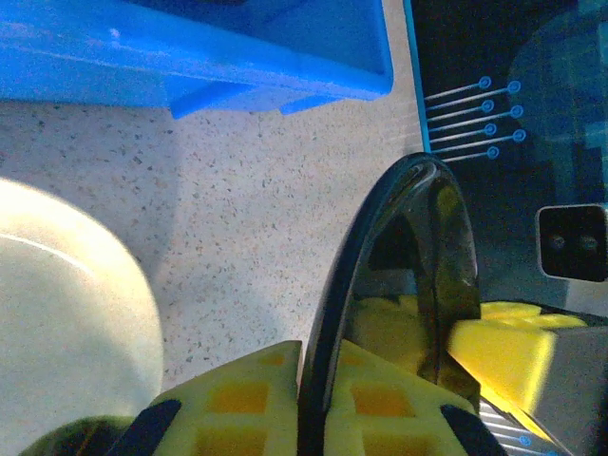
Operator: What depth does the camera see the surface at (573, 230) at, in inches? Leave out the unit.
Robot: 7.9
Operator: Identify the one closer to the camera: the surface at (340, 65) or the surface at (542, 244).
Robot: surface at (340, 65)
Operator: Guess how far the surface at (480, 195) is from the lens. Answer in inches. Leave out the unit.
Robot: 24.0
